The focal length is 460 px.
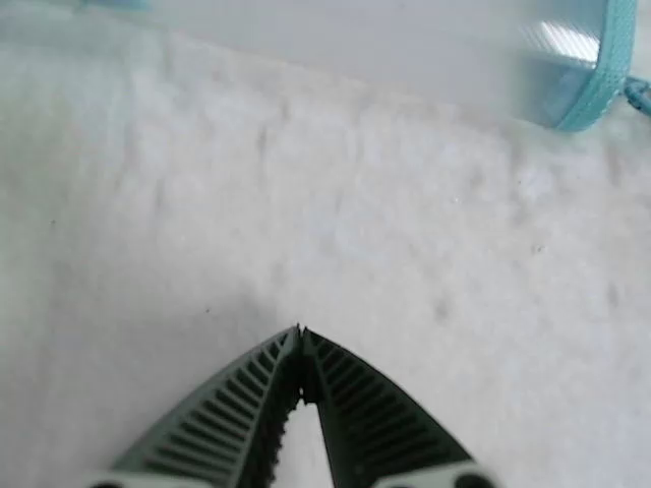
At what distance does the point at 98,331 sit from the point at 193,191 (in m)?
0.058

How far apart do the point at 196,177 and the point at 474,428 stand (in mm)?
133

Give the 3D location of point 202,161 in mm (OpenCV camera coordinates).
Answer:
(-42, -29, 172)

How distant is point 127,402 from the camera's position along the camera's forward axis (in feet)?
0.510

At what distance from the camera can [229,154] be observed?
174 millimetres

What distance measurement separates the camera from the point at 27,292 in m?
0.157

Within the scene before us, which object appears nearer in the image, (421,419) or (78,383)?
(421,419)

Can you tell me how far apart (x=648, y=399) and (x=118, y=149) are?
0.696 ft

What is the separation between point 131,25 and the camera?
177mm

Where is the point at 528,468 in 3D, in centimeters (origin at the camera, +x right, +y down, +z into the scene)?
(7.5, 8.1, 16.2)

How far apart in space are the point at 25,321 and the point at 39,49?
0.099 metres

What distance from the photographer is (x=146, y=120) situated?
0.563 feet

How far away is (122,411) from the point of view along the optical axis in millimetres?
155

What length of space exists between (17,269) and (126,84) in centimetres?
7.6

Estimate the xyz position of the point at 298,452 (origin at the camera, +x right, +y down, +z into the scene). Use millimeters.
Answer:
(-5, 71, 154)

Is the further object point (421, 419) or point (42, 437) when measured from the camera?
point (42, 437)

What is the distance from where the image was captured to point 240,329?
0.531ft

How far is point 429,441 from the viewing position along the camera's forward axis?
0.089 m

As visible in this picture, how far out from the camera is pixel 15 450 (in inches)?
6.01
